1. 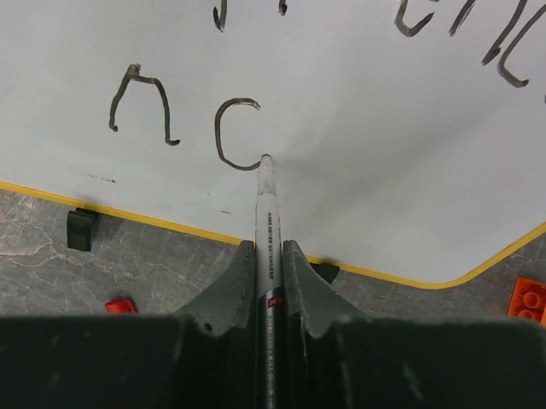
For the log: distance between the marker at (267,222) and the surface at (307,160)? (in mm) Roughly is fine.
51 millimetres
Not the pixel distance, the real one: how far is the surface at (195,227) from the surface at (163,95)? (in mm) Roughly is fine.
89 millimetres
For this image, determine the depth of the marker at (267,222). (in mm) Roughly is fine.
142 millimetres
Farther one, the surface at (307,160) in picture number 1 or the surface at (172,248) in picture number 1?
the surface at (172,248) in picture number 1
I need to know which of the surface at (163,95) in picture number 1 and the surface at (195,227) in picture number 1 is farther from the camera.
the surface at (195,227) in picture number 1
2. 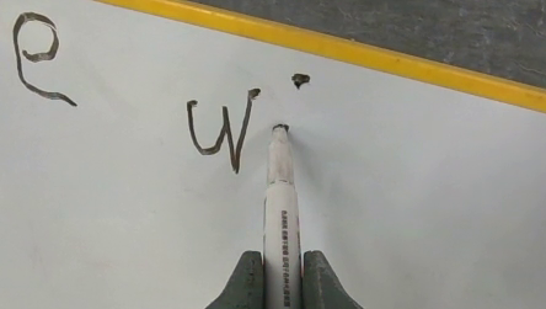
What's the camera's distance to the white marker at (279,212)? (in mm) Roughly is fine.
140 millimetres
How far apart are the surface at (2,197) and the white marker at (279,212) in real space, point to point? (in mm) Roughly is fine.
145 millimetres
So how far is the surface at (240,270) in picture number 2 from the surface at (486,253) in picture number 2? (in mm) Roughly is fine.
108 millimetres
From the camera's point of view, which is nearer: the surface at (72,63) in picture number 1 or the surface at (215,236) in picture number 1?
the surface at (72,63) in picture number 1
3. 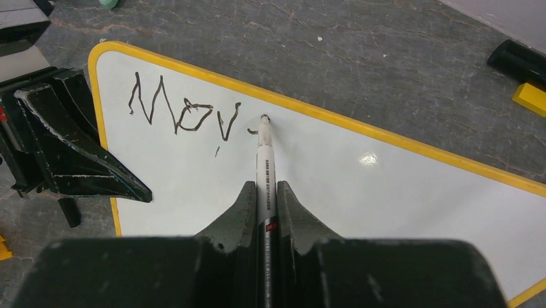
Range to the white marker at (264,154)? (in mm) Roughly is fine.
142 millimetres
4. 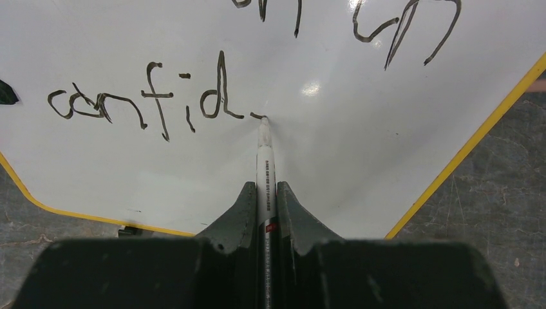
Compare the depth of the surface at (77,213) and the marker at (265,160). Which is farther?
the surface at (77,213)
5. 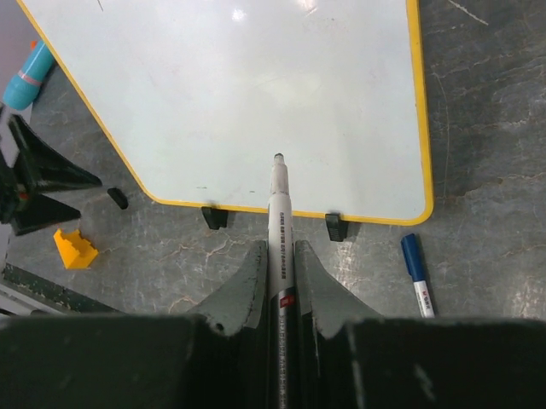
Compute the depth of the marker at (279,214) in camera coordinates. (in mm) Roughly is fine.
148 millimetres
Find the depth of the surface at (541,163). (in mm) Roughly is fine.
286 millimetres
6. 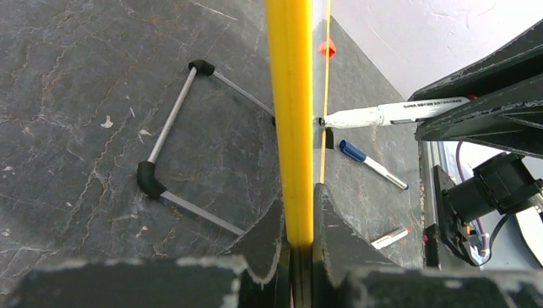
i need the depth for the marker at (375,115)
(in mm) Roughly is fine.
166 millimetres
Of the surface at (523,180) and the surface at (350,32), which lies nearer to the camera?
the surface at (523,180)
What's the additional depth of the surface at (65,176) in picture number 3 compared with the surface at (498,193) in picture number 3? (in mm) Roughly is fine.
73 millimetres
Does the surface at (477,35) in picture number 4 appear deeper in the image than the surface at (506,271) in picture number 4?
no
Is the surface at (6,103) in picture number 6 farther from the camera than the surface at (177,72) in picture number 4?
yes
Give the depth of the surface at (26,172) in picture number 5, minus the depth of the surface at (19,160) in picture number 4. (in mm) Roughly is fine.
190 millimetres
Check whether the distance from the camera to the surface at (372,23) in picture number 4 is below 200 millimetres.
yes
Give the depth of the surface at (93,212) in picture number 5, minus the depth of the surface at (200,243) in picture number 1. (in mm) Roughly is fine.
328 millimetres
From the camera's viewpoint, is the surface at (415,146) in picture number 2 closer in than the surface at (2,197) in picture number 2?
yes
